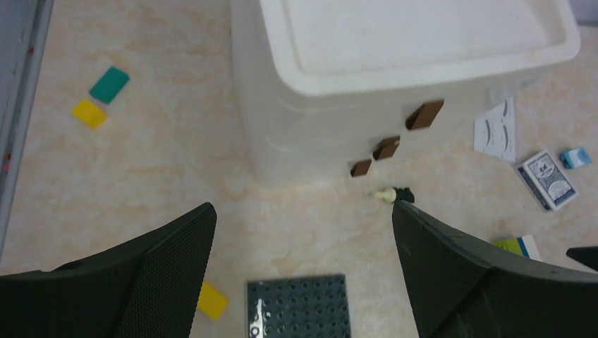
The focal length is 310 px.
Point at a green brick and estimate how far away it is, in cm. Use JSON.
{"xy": [113, 81], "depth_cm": 41.9}
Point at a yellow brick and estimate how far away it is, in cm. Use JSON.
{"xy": [86, 112], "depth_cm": 38.5}
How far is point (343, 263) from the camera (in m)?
0.41
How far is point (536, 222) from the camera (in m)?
0.49
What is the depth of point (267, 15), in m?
0.20
